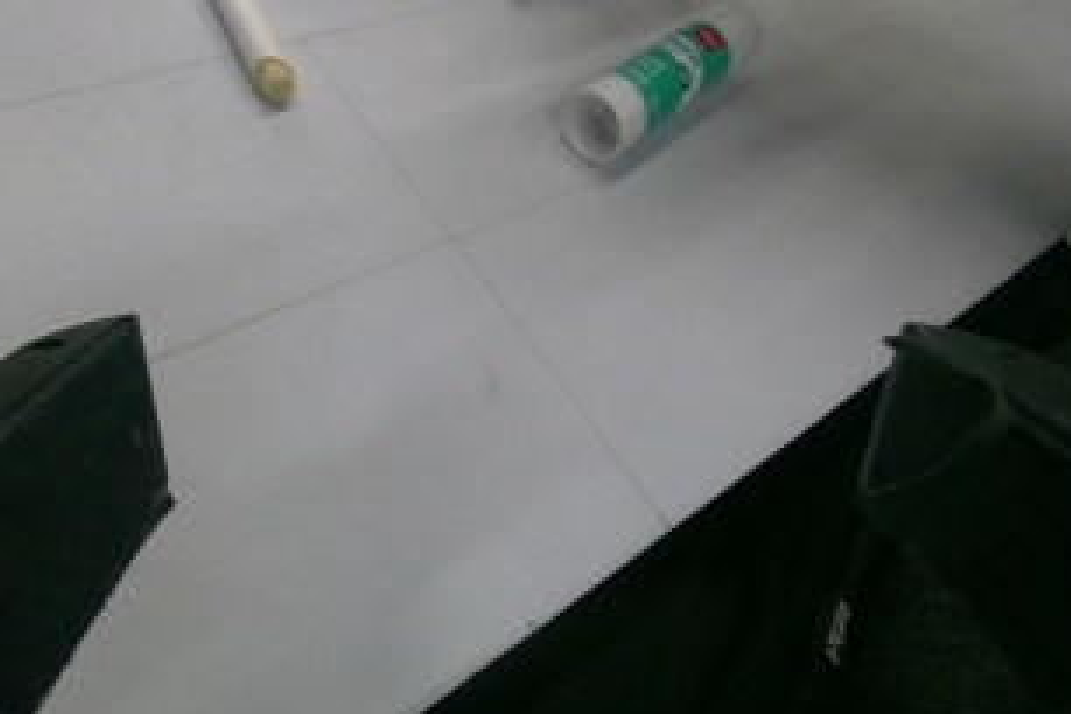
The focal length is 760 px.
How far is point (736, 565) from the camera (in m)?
0.24
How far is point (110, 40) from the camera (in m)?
0.23
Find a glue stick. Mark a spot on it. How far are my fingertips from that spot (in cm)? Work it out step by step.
Where the fingertips would meet: at (495, 387), depth ≈ 10.8 cm
Glue stick: at (687, 64), depth ≈ 26.5 cm
Forward = object depth − fingertip depth = 26.5 − 10.8 = 15.7 cm
Right of the fingertips ≈ 7.4 cm
Down from the fingertips ≈ -12.0 cm
Total distance = √(forward² + right² + down²) = √(15.7² + 7.4² + (-12.0)²) = 21.1 cm
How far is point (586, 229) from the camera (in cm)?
25.1
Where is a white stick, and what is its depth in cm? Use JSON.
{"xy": [257, 47], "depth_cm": 23.4}
